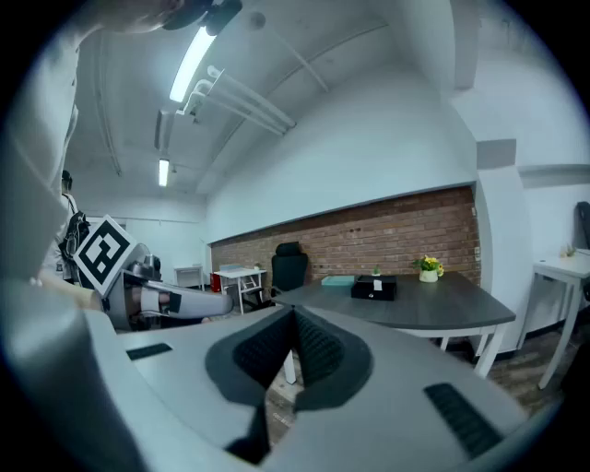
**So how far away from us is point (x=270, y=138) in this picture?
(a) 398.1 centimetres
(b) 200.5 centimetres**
b

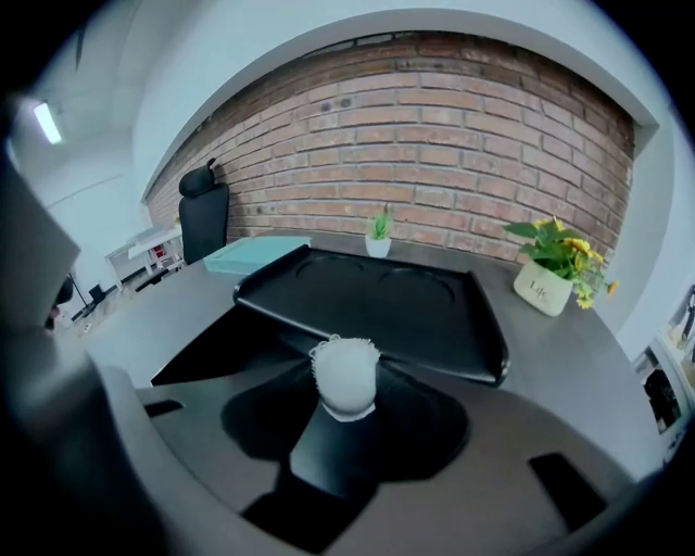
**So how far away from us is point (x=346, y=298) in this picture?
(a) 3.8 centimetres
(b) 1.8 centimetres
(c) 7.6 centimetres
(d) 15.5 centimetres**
d

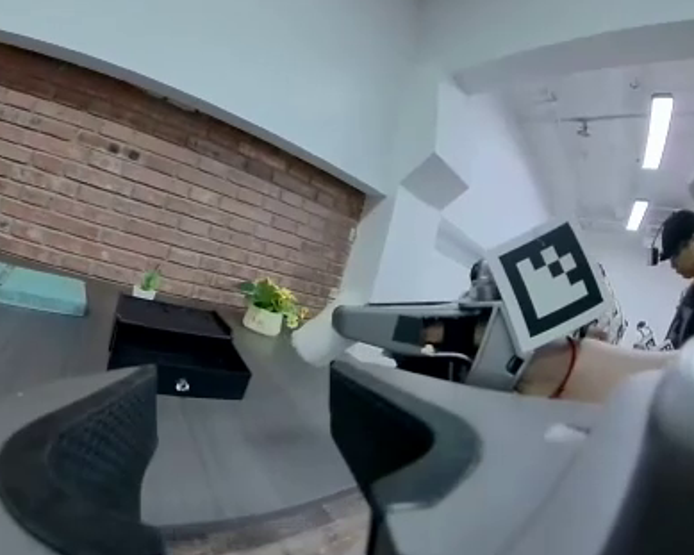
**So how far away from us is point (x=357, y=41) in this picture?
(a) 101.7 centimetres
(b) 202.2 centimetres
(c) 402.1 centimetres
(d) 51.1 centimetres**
a

